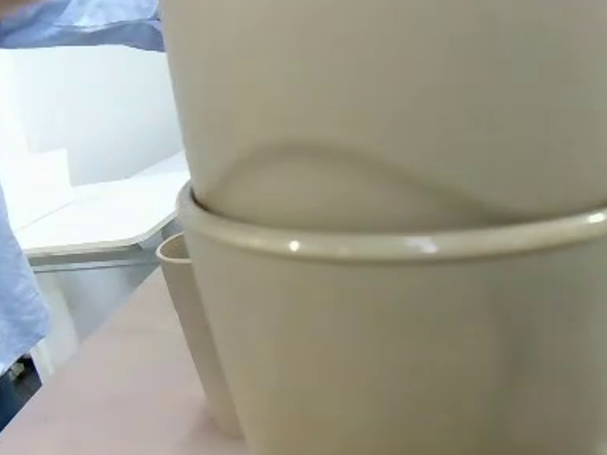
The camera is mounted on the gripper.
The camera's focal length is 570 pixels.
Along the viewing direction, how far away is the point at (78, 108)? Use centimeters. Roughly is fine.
It's roughly 221 cm from the lens.
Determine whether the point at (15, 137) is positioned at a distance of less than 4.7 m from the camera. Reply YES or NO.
YES
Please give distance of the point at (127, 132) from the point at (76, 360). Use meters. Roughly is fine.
Around 2.13 m.
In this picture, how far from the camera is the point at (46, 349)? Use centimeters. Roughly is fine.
About 219 cm.
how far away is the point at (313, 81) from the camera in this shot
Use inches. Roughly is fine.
It's roughly 2 in from the lens.
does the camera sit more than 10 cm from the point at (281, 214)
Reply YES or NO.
NO
